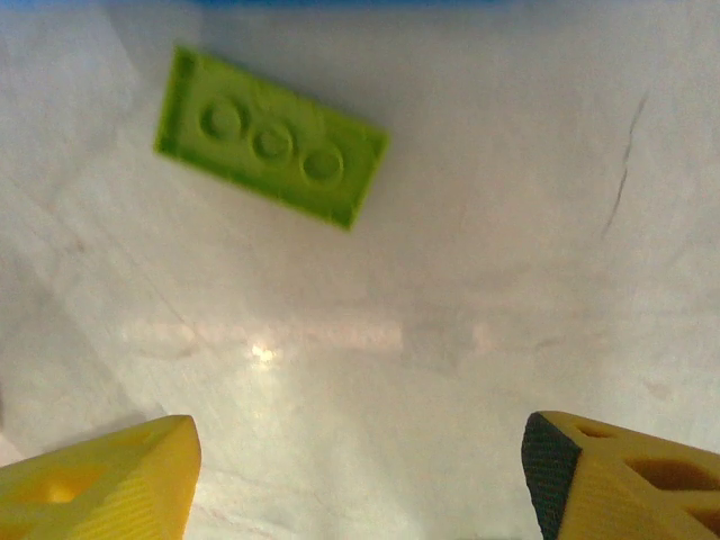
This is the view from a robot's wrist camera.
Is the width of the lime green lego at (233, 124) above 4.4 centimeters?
no

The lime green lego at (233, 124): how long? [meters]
around 0.064 meters

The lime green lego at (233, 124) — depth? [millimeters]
around 130 millimeters

